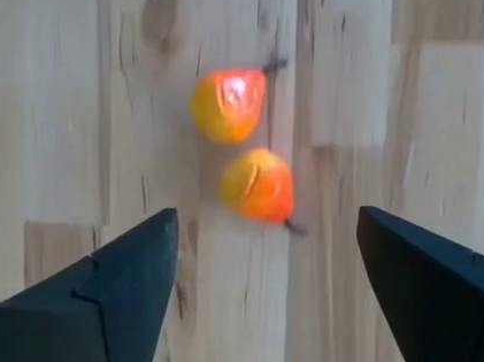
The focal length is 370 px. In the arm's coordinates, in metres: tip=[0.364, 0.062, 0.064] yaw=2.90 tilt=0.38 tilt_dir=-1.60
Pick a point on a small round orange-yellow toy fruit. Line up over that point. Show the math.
Small round orange-yellow toy fruit: at (256, 183)
Where the gripper would land: (274, 201)
Gap right in the image ≈ -0.007 m
Gap up in the image ≈ 0.008 m
Image right, in the arm's axes = (cos(yaw), sin(yaw)) = (cos(2.90), sin(2.90)) = (-0.971, 0.239)
Image up, in the arm's axes = (-sin(yaw), cos(yaw)) = (-0.239, -0.971)
Move = gap right × image right + gap up × image up = -0.007 × (-0.971, 0.239) + 0.008 × (-0.239, -0.971) = (0.005, -0.009) m
Target = tip + move = (0.364, 0.062) + (0.005, -0.009) = (0.369, 0.053) m
Length of the move = √(0.005² + (-0.009)²) = 0.010 m
Lined up to begin with (within 0.02 m)? 0.010 < 0.02, so yes
